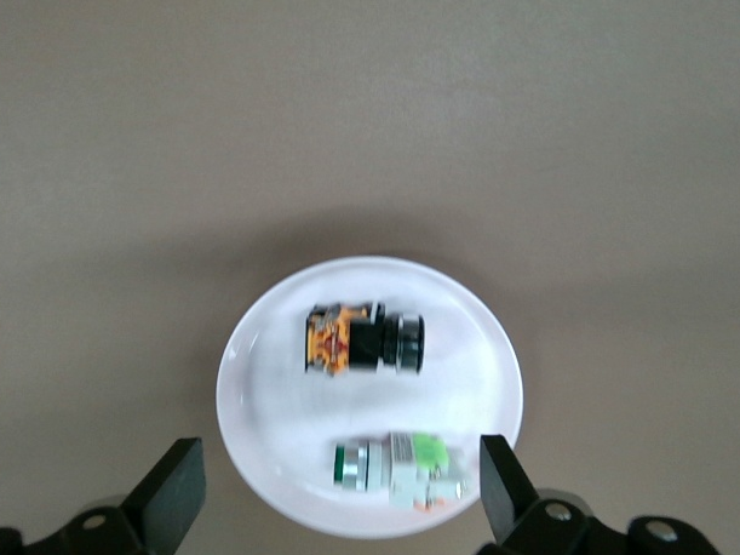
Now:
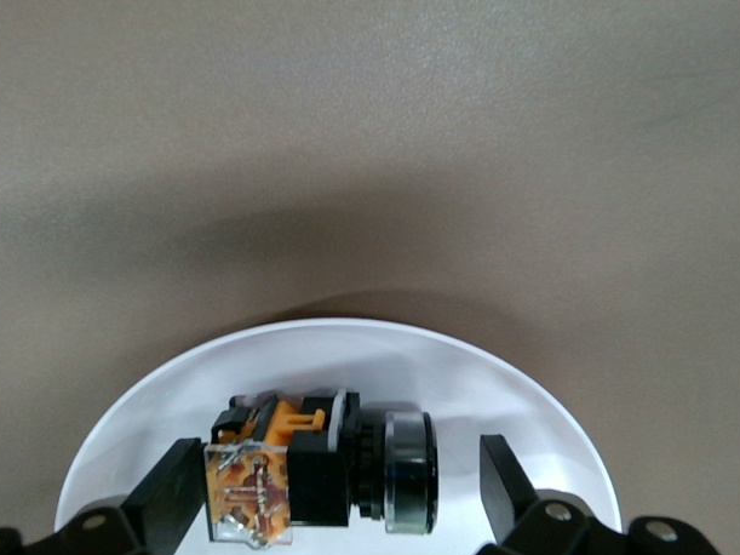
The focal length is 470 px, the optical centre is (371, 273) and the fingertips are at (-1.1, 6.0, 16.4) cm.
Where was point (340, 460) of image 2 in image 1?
[376, 328]
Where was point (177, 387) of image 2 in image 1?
[284, 299]
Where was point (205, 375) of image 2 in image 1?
[301, 291]
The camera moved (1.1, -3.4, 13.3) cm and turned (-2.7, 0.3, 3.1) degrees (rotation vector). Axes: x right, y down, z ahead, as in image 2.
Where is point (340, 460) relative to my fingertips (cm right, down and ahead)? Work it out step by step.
In image 1: (376, 328)
Lens distortion: small
Corrected for the turn = (376, 328) rotated by (2.7, -0.3, -3.1) degrees = (376, 305)
Parallax in y = 305 - 460 = -155 px
Pixels from centre = 305 - 273 = 32 px
Depth = (focal length * move down - pixels from centre * move ahead) / parallax = (470 * (-3.4) - 32 * 13.3) / (-155) = (-1598 - 425.6) / (-155) = -2023.6 / (-155) = 13.1 cm
Right of the camera = (x - centre x) * depth / focal length = (340 - 371) * 13.1 / 470 = -0.9 cm
Down from the camera = (y - centre y) * depth / focal length = (460 - 273) * 13.1 / 470 = 5.2 cm
From the fingertips = (right, down, depth) - fingertips = (-0.9, 5.2, 13.1) - (-1.1, 6.0, 16.4) = (0.2, -0.8, -3.3) cm
Between the fingers? maybe
